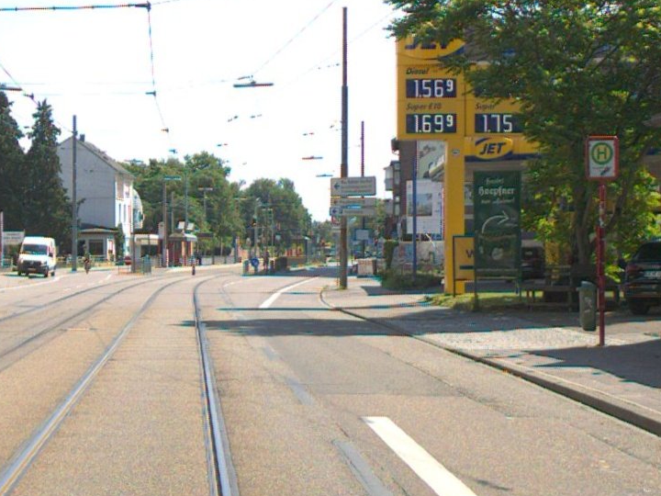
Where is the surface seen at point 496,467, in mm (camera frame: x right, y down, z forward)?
(1215, 1541, 11067)

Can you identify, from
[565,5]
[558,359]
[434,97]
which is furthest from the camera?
[434,97]

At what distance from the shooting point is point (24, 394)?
16455 mm

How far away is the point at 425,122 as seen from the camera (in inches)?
1758

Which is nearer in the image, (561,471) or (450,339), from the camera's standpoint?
(561,471)

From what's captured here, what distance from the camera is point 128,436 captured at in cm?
1268

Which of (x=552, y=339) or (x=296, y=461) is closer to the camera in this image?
(x=296, y=461)

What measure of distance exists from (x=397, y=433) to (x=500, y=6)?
804 inches

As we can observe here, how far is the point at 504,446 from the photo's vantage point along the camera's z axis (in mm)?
12248

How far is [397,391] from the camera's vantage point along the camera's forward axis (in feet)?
55.2

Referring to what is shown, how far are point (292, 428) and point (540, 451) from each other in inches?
91.3

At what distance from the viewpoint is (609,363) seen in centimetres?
1978

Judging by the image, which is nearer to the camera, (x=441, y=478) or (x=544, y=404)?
(x=441, y=478)

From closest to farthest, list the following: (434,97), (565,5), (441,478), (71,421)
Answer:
(441,478)
(71,421)
(565,5)
(434,97)

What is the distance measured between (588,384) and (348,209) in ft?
146

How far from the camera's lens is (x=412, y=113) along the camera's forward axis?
4462 cm

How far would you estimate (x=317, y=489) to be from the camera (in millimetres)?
9813

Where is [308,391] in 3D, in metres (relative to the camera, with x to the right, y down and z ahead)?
(-0.26, 1.54, 16.71)

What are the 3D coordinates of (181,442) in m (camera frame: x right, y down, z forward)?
(-1.25, 1.54, 12.34)

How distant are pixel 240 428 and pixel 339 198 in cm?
4860

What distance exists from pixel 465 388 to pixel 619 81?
16964 mm

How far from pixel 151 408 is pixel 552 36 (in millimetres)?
18790

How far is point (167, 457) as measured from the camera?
1138cm
